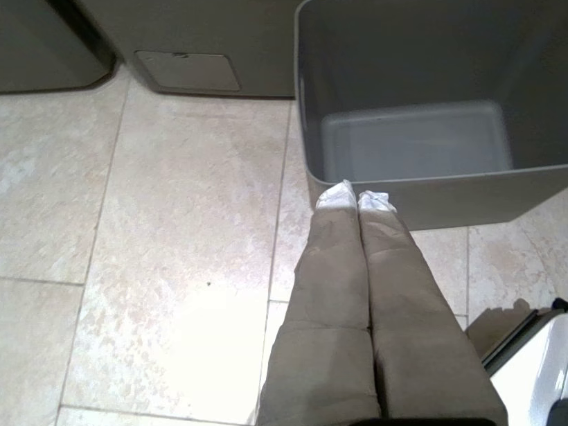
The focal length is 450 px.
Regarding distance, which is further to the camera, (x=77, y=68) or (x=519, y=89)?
(x=77, y=68)

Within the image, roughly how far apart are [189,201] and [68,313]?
11.55 inches

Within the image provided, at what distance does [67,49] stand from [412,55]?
606 mm

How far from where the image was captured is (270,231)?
825 mm

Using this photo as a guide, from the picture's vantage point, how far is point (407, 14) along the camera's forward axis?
0.62 metres

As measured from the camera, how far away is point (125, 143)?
92.0 cm

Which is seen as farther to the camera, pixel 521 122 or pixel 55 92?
pixel 55 92

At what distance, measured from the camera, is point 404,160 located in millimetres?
850

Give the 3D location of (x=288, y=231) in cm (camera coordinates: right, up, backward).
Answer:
(0.9, -3.2, -82.0)

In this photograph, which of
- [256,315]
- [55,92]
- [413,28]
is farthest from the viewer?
[55,92]

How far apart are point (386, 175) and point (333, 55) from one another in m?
0.25

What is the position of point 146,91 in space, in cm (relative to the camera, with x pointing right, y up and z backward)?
(-27.8, 24.6, -94.7)

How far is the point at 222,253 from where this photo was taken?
825mm

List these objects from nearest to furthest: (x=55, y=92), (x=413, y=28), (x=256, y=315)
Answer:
(x=413, y=28), (x=256, y=315), (x=55, y=92)

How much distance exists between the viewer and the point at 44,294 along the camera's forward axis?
33.54 inches

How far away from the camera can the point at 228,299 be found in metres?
0.80

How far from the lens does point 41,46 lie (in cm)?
81.7

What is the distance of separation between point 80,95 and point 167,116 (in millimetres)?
196

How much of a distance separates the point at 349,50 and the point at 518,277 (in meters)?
0.47

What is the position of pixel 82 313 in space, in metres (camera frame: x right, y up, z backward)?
(-0.359, -0.180, -0.831)

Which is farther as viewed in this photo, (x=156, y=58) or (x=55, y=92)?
(x=55, y=92)

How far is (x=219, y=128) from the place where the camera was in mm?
901

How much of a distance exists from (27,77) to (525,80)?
0.91 metres
